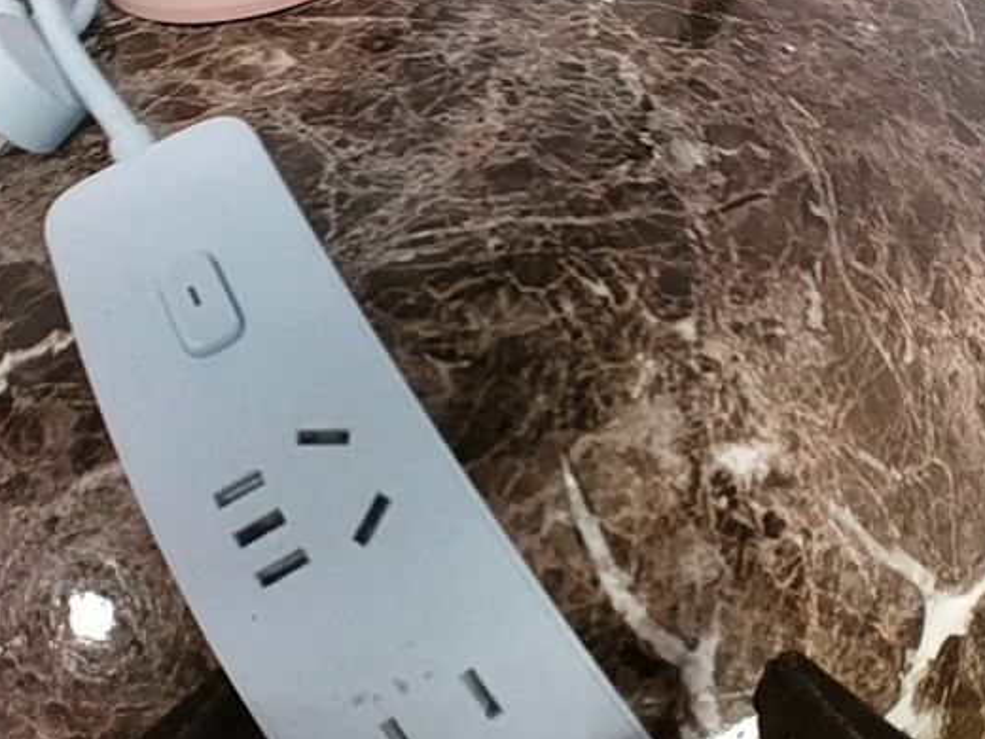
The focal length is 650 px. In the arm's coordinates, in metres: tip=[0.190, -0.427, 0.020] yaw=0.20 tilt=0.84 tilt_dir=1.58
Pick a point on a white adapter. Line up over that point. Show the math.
White adapter: at (393, 645)
Where the gripper would land: (524, 700)
Gap right in the picture ≈ -0.021 m
Gap up in the picture ≈ 0.009 m
Picture right, in the arm's axes = (cos(yaw), sin(yaw)) = (cos(0.20), sin(0.20)) = (0.980, 0.199)
Picture up, in the arm's axes = (-sin(yaw), cos(yaw)) = (-0.199, 0.980)
Move = gap right × picture right + gap up × picture up = -0.021 × (0.980, 0.199) + 0.009 × (-0.199, 0.980) = (-0.022, 0.005) m
Target = tip + move = (0.190, -0.427) + (-0.022, 0.005) = (0.168, -0.422) m
Length of the move = √((-0.022)² + 0.005²) = 0.023 m
Lined up already (within 0.02 m)? 0.023 ≥ 0.02, so no
